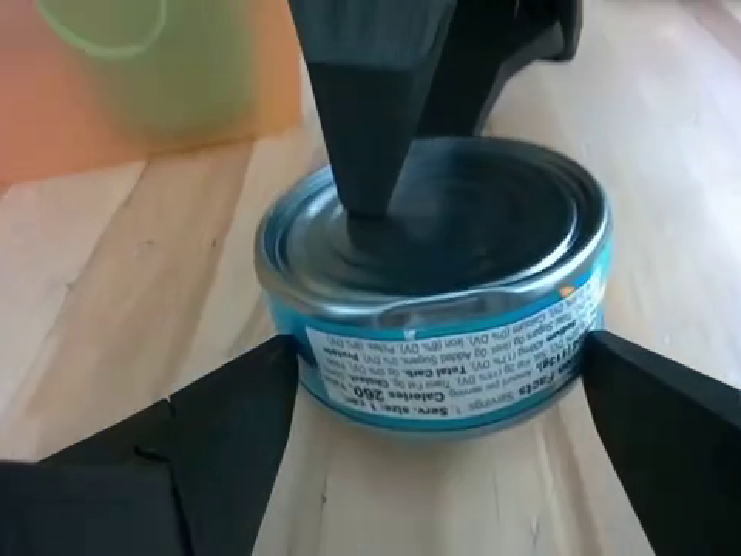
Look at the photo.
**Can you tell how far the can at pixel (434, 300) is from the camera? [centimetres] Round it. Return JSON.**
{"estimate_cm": 9}

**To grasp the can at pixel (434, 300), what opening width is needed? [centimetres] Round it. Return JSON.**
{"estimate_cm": 7}

